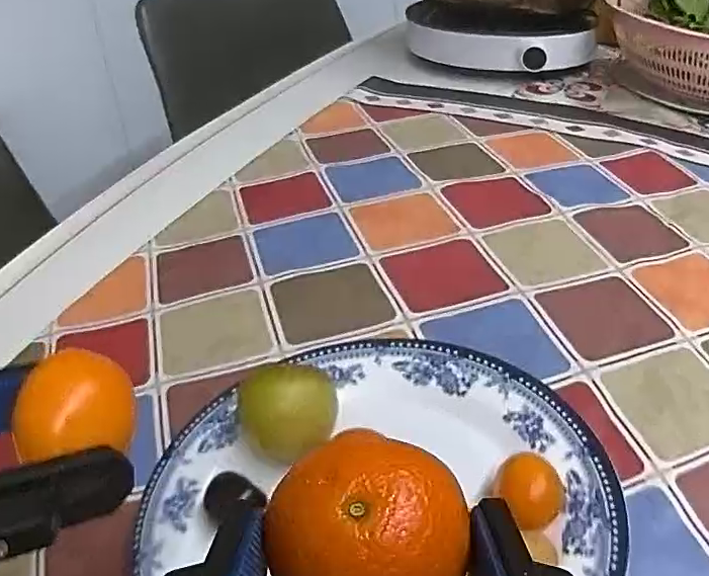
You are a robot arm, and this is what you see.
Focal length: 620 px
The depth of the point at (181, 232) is 484 millimetres.
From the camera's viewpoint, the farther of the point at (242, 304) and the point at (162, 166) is the point at (162, 166).
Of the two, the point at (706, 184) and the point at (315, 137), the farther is the point at (315, 137).
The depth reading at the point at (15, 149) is 937 millimetres.
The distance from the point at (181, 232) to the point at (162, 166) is 145 millimetres.
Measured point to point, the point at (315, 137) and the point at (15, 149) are 640 millimetres apart.
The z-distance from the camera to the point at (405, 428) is 301 millimetres.
